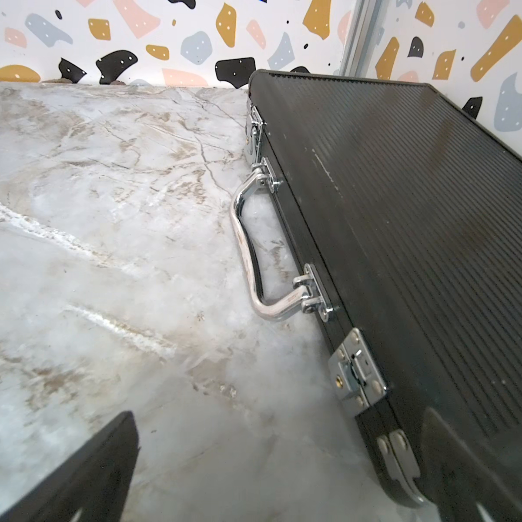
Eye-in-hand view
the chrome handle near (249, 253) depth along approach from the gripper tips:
12 cm
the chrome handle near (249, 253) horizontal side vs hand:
Left
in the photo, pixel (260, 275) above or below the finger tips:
Above
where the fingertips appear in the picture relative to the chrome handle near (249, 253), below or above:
Below
